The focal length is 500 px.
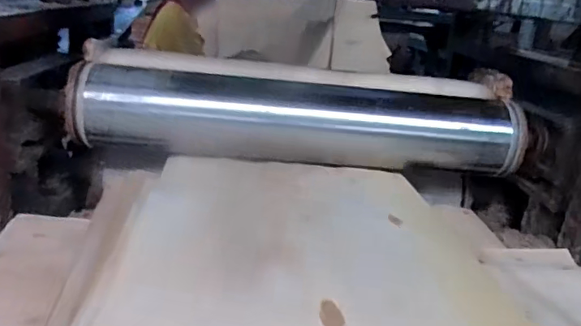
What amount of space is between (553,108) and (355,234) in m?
0.77

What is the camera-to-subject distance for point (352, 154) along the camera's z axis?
1368 mm

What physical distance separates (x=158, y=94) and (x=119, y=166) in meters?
0.34

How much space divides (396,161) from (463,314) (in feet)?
2.08

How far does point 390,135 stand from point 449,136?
0.504 ft

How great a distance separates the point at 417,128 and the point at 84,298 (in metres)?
0.91

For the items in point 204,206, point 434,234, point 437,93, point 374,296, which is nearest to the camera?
point 374,296

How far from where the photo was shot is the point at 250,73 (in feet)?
4.42

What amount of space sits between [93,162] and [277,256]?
86.9 cm

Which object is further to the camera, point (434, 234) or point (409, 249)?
point (434, 234)

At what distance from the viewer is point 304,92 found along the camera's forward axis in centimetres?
134.8

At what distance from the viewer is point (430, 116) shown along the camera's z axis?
132.6 cm

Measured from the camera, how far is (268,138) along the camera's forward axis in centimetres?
137.7

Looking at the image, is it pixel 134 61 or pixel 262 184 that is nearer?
pixel 262 184

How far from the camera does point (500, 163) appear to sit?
1.34m

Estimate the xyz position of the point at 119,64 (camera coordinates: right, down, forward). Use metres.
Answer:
(-0.446, -0.258, 1.313)

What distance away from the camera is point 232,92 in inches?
52.69

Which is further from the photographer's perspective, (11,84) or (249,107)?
(249,107)

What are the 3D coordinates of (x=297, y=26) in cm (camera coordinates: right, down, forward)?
(3.8, -74.5, 274.0)

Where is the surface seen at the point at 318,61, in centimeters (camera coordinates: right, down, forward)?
(12.2, -44.4, 219.0)

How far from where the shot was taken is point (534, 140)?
1.42 m

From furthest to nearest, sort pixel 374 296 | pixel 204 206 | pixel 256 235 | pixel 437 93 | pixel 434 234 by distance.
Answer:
pixel 437 93, pixel 434 234, pixel 204 206, pixel 256 235, pixel 374 296

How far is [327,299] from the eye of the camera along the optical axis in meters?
0.75
